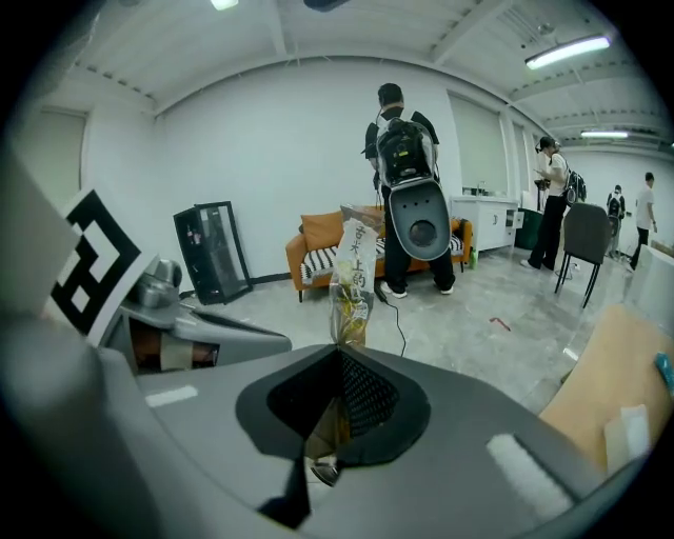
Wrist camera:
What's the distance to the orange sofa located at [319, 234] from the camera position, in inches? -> 59.2in
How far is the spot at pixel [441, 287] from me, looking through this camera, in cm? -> 115.9cm
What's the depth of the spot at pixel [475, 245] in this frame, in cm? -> 152.9cm
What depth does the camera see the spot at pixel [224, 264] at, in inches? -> 57.8in
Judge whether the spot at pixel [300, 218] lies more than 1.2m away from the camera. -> yep
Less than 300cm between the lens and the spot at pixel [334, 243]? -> yep
